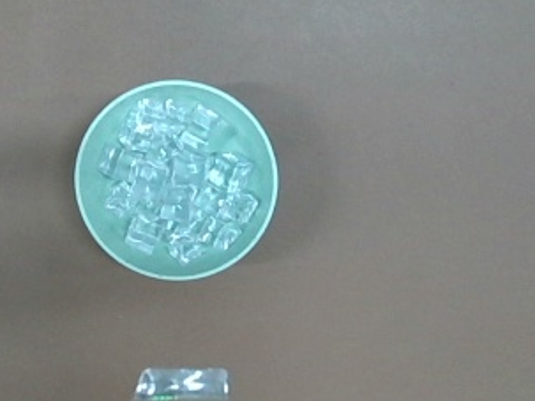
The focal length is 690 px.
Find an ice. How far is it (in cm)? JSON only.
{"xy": [173, 179], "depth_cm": 48.1}
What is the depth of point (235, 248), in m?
0.467
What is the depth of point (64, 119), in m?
0.497
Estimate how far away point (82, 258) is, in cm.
51.7
